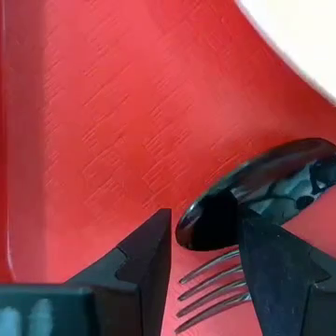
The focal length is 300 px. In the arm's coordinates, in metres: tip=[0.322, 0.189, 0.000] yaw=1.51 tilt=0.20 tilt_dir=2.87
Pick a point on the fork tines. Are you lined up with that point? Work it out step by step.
Fork tines: pixel (205, 284)
Where the gripper would land: (208, 222)
Offset right in the image ≈ 0.000 m
Offset up in the image ≈ -0.025 m
Image right, in the arm's axes = (cos(yaw), sin(yaw)) = (cos(1.51), sin(1.51)) = (0.061, 0.998)
Image up, in the arm's axes = (-sin(yaw), cos(yaw)) = (-0.998, 0.061)
Move = offset right × image right + offset up × image up = 0.000 × (0.061, 0.998) + (-0.025) × (-0.998, 0.061) = (0.025, -0.002) m
Target = tip + move = (0.322, 0.189) + (0.025, -0.002) = (0.347, 0.187) m
Length of the move = √(0.025² + (-0.002)²) = 0.025 m
Lined up (within 0.02 m)? 0.025 ≥ 0.02, so no
